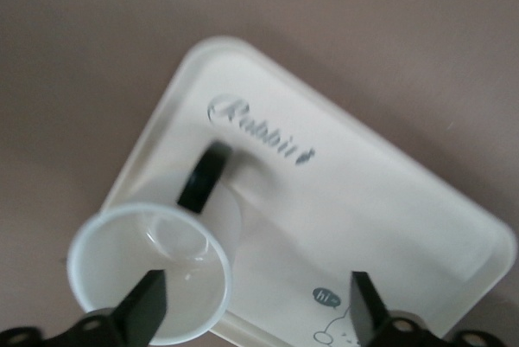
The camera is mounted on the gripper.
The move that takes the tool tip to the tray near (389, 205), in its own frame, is 10 centimetres right, 2 centimetres up and 10 centimetres forward.
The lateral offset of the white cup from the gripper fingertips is 9 centimetres left.
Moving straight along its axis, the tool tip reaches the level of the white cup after 9 centimetres.
